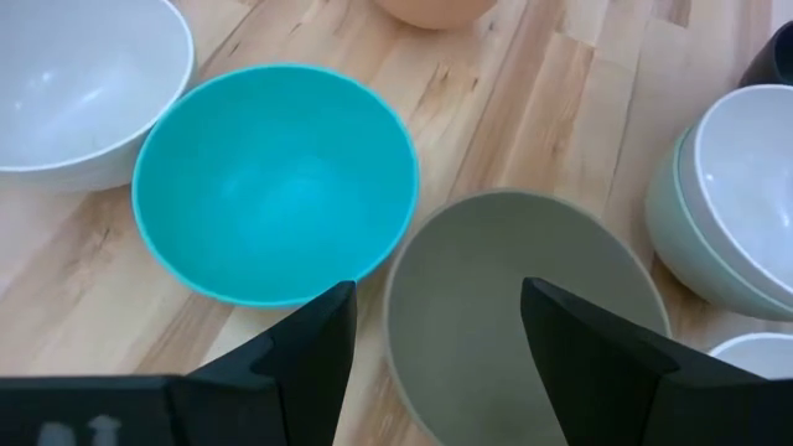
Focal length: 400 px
Starting at the middle of the photo, does the path to the turquoise bowl at (x=276, y=177) head away from or towards the right border?
away from
To get the turquoise bowl at (x=276, y=177) out of the picture by the longest sideways route, do I slide it left or right?
right
